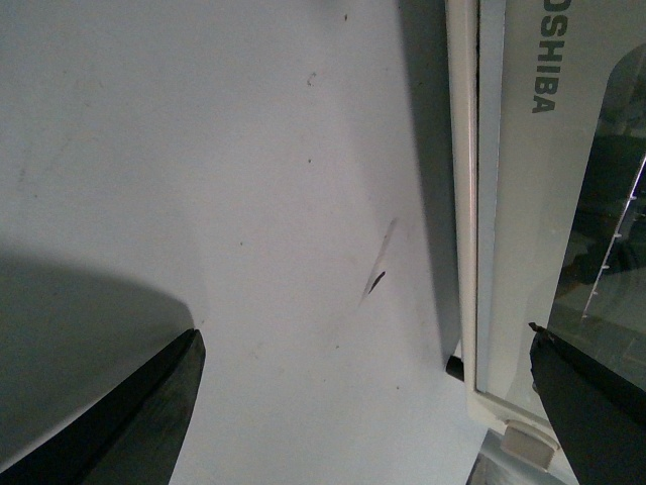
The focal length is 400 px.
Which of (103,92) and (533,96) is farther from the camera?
(533,96)

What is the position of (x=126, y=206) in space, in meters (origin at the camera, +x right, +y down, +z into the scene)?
(-0.038, -0.008, 0.078)

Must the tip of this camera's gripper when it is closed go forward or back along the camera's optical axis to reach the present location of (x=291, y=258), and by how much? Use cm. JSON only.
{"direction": "forward", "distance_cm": 2.3}

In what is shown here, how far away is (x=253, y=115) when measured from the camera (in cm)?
9.7

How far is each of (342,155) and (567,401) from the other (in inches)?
3.59

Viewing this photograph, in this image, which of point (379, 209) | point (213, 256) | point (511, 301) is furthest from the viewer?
point (511, 301)

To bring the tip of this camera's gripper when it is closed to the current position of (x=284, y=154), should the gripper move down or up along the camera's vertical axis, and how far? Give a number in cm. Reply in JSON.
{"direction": "up", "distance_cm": 4.7}

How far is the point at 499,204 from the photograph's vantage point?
6.07 inches

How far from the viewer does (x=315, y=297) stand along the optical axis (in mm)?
142

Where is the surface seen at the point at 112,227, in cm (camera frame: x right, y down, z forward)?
(-4.0, -0.4, 7.7)

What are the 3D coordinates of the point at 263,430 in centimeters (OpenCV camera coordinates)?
(-2.0, 6.3, 13.9)

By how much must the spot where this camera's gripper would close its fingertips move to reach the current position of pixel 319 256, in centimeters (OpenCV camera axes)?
(-1.0, -1.9, 3.5)

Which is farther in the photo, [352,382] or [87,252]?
[352,382]

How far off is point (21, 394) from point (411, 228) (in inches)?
6.40

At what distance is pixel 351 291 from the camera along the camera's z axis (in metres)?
0.163

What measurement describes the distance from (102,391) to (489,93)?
13.2 cm

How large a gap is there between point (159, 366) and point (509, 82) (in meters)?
0.121

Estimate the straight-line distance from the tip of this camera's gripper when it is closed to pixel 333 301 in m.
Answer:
0.052

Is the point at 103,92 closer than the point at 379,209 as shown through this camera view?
Yes

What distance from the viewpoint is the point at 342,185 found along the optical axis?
137 mm

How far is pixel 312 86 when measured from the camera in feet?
0.364

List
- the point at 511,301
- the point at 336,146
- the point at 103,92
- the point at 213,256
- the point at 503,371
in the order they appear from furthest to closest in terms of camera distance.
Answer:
the point at 503,371, the point at 511,301, the point at 336,146, the point at 213,256, the point at 103,92

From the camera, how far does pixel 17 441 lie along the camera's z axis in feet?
0.245

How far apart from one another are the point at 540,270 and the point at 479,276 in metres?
0.029

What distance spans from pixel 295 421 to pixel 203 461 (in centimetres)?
4.6

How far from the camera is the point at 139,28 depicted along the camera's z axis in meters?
0.071

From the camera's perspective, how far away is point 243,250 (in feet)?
0.350
